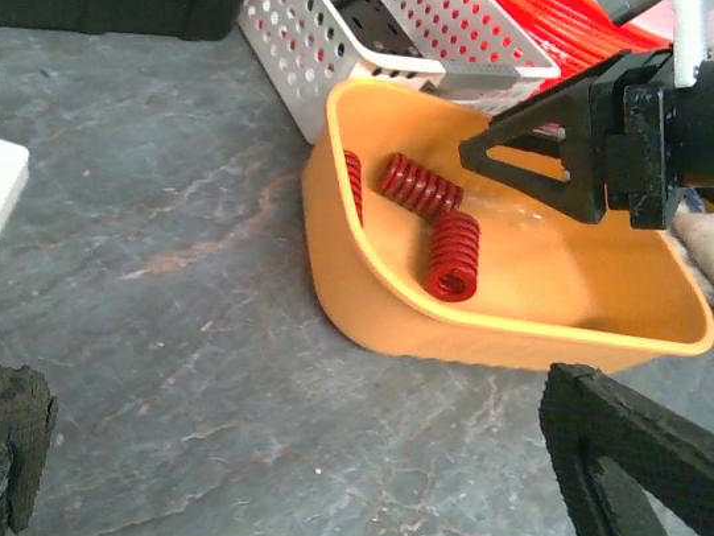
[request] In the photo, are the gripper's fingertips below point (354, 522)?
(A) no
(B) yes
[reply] A
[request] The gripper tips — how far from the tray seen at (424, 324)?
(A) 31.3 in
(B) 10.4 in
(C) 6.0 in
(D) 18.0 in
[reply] C
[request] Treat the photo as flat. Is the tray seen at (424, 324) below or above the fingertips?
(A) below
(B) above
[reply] B
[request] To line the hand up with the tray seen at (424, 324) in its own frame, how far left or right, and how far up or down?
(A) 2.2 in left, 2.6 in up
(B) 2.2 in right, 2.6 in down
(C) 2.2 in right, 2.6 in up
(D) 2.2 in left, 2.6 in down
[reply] B
